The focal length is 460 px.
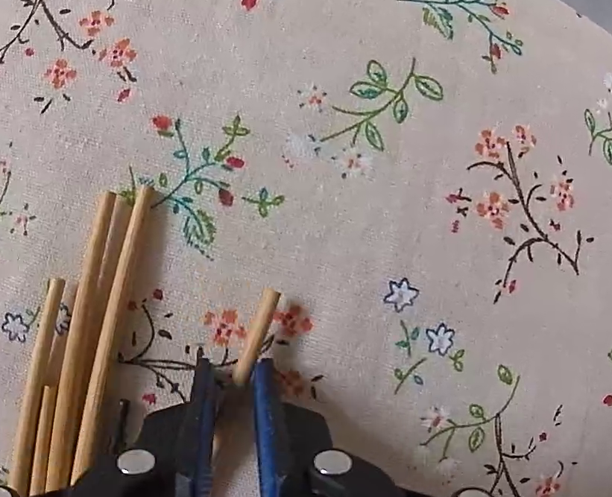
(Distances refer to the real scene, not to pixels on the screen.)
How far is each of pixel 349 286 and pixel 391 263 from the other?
1.4 centimetres

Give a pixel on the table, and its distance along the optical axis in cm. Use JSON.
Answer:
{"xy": [313, 74], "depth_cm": 13.0}

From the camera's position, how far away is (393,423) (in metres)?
0.13

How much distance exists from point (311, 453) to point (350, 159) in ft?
0.26

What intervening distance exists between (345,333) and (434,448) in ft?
0.16

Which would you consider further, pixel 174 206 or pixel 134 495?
pixel 174 206

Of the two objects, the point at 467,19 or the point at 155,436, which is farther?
the point at 467,19

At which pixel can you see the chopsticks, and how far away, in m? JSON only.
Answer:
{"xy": [97, 312], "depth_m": 0.117}

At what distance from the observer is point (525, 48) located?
14.1cm

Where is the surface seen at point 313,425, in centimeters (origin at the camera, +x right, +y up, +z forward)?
(0.2, -3.9, 9.6)

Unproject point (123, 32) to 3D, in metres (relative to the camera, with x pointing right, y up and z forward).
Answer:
(-0.054, 0.068, 0.123)

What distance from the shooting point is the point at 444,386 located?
131 millimetres

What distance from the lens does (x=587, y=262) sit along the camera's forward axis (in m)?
0.14

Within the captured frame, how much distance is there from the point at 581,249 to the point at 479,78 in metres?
0.07

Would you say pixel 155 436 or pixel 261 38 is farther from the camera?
pixel 261 38

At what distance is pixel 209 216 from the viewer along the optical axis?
0.12 meters

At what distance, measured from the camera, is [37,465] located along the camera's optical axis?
109 mm

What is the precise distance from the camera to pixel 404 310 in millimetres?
130

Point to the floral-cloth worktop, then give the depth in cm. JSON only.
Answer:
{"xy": [387, 89], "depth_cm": 13.2}

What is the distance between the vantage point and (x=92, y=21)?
122 millimetres
